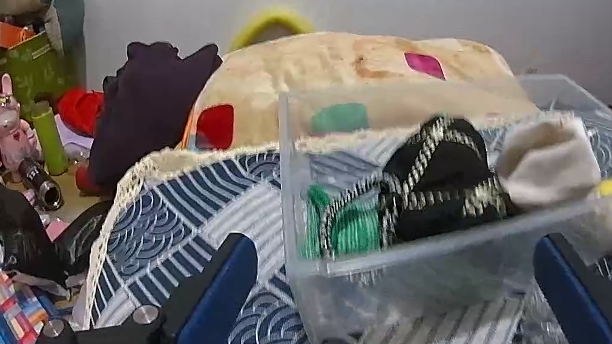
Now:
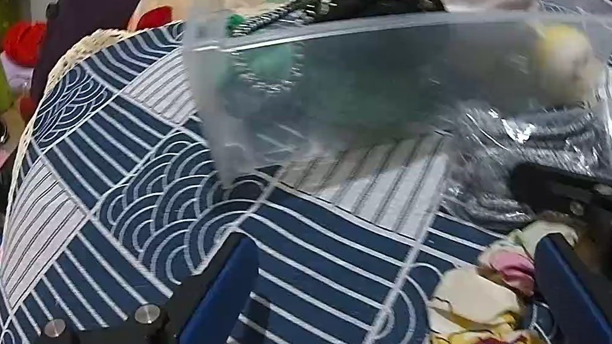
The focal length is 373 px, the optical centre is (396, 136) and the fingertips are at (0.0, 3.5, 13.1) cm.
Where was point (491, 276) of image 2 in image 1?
out of view
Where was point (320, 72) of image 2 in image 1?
[402, 269]
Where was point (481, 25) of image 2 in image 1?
[547, 224]
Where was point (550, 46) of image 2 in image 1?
[605, 213]
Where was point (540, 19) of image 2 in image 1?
[598, 196]
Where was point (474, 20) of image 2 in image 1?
[542, 222]
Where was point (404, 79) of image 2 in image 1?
[477, 269]
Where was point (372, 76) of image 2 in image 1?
[450, 272]
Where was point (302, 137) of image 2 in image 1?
[382, 304]
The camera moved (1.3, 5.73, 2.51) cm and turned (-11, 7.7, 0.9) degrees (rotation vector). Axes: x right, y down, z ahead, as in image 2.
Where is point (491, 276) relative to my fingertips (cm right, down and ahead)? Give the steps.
Match in image 1: out of view, so can't triangulate
Estimated depth ≈ 12.5 cm
Right of the camera ≈ 3.4 cm
Down from the camera ≈ 5.0 cm
From the fingertips = (right, down, depth) − fingertips = (3.4, 5.0, 12.5) − (0.0, 3.5, 13.1) = (3.4, 1.5, -0.6) cm
If I closed now, would that point be between the fingertips? maybe
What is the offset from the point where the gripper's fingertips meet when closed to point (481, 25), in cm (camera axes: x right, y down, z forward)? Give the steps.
Match in image 1: (547, 224)
Lens distortion: too large to triangulate
Estimated depth ≈ 15.6 cm
Right of the camera ≈ 3.7 cm
Down from the camera ≈ -4.9 cm
From the fingertips = (right, down, depth) − fingertips = (3.7, -4.9, 15.6) − (0.0, 3.5, 13.1) = (3.7, -8.4, 2.5) cm
If I closed now, would that point be between the fingertips? no
